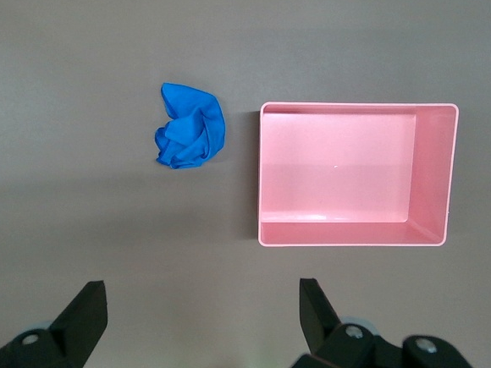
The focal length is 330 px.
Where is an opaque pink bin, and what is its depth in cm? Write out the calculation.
Pixel: (431, 173)
Edges: (259, 173), (451, 176)
Span in pixels = sqrt((451 - 259)**2 + (176 - 173)**2) = 192 px
Actual span ~ 33.0 cm
Distance from the camera = focal length * actual span / span in pixels = 330 * 33.0 / 192 = 56.7 cm
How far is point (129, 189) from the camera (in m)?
0.649
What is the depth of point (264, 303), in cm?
68.1
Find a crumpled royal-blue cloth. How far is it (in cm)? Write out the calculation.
Pixel: (191, 125)
Edges: (185, 168), (196, 89)
Span in pixels = sqrt((196 - 185)**2 + (168 - 89)**2) = 80 px
Actual span ~ 15.1 cm
Distance from the camera = focal length * actual span / span in pixels = 330 * 15.1 / 80 = 62.3 cm
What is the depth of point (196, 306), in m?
0.683
